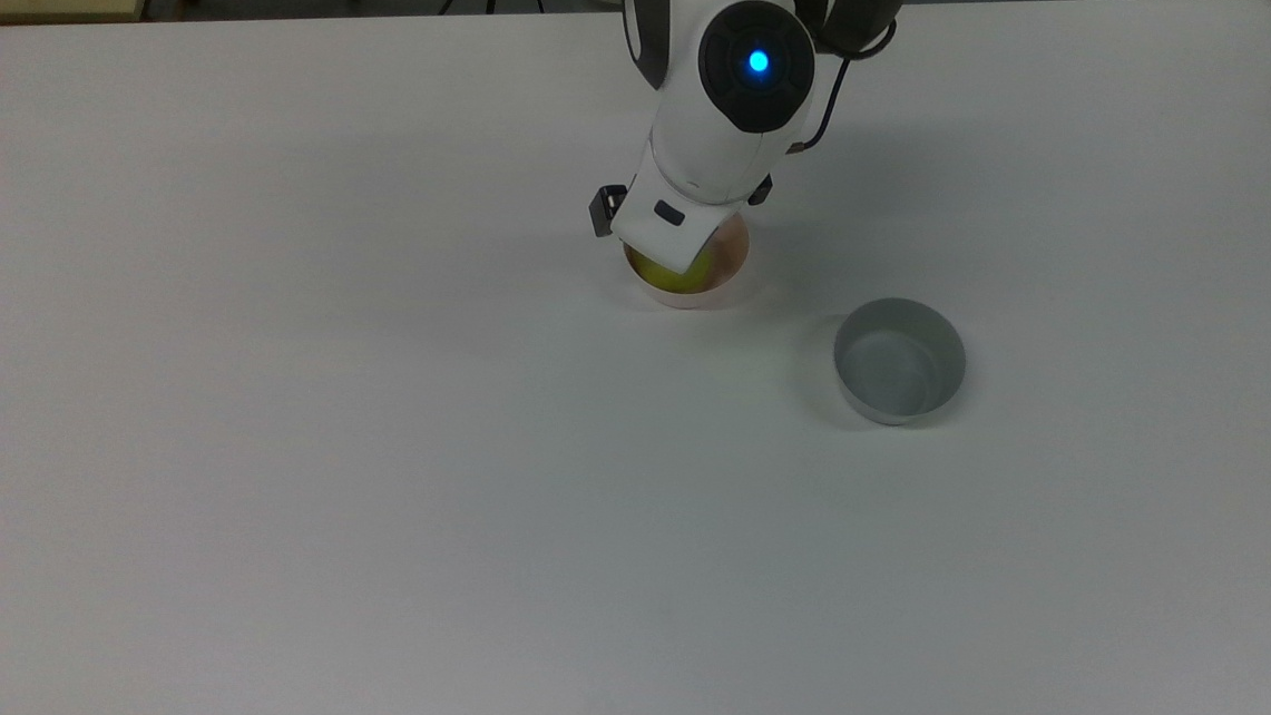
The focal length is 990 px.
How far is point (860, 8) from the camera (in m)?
0.625
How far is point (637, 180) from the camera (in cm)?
68.7
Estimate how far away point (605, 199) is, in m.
0.789
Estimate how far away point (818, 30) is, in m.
0.635
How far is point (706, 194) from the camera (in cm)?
67.2
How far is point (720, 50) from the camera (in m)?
0.554
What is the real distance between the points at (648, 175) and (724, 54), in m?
0.147
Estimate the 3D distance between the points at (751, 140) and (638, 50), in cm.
10.5
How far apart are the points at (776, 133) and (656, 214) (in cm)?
14.1
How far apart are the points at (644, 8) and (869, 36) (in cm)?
14.9
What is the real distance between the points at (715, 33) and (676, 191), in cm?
14.8
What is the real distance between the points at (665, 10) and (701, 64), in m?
0.065
